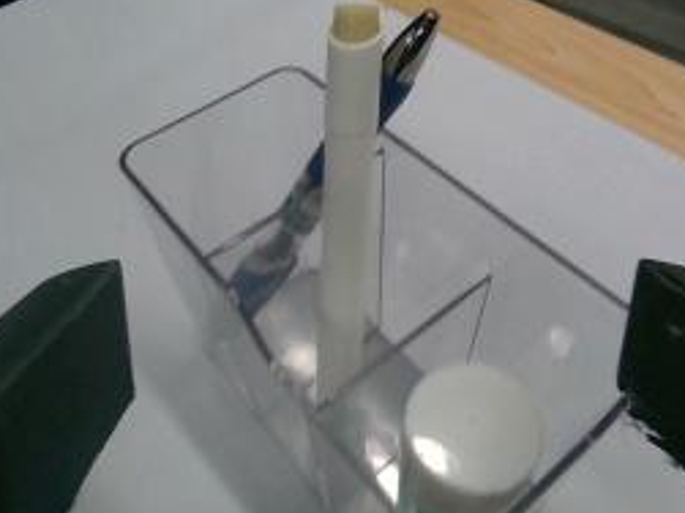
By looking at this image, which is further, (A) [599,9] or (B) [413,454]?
(A) [599,9]

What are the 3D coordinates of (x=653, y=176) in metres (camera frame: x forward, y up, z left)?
(0.282, 0.038, -0.145)

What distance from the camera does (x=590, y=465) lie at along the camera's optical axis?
0.202 m

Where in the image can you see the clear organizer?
[386,339]

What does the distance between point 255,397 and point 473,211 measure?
9.3 cm

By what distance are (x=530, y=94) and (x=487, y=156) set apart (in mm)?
56

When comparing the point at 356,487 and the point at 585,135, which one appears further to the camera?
the point at 585,135

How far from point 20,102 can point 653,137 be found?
35.9cm

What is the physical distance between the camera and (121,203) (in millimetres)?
287

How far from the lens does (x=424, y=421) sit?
0.367ft

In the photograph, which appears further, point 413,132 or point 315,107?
point 413,132

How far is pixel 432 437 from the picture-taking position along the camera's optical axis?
4.31 inches

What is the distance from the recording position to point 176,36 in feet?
1.227

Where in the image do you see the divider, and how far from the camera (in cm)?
(427,331), 14.8 cm

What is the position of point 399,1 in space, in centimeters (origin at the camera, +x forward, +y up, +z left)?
(42.1, 18.1, -4.0)

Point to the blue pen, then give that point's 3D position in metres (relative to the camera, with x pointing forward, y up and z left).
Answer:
(397, 96), at (0.144, 0.039, -0.013)

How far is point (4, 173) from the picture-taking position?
0.303m

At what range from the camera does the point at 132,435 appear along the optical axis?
0.214 metres

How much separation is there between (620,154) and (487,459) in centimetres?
23.2

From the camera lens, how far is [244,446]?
0.690ft

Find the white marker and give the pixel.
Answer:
(350, 203)
